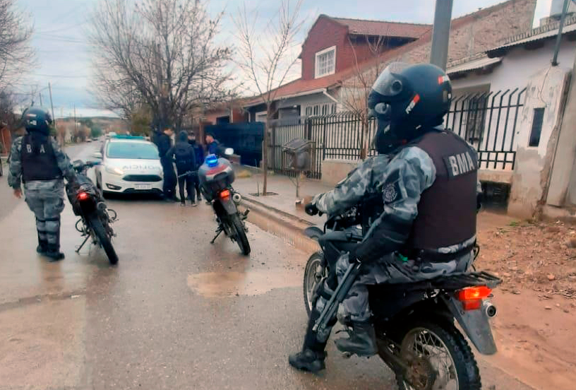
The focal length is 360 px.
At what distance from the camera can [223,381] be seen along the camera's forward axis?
2.42 m

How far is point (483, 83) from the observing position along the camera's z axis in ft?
32.6

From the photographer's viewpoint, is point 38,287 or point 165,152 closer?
point 38,287

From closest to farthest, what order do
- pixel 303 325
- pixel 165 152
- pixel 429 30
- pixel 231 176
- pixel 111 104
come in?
pixel 303 325, pixel 231 176, pixel 165 152, pixel 429 30, pixel 111 104

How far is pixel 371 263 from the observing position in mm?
2181

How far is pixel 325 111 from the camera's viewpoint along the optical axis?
15079 millimetres

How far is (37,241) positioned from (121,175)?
319cm

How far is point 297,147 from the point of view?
22.9 feet

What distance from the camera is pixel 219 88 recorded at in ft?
49.9

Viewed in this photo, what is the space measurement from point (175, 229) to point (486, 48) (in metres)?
15.7

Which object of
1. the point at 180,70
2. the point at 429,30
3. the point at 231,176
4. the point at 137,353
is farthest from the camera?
the point at 429,30

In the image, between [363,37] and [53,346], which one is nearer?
[53,346]

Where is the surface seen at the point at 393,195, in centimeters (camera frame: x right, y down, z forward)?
(52, -1, 188)

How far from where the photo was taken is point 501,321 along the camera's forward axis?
334cm

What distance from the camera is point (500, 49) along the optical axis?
855 centimetres

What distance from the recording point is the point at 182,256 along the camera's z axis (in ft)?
15.6

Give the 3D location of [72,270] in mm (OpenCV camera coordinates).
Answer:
(-2580, 897, 4096)

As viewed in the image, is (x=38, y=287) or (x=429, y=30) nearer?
(x=38, y=287)

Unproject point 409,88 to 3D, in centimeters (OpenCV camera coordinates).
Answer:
(64, -58, 200)

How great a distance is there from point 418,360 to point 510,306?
1909 mm

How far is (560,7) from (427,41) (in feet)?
13.0

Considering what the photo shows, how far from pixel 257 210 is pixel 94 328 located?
5295 mm

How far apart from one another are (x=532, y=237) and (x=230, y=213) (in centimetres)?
389
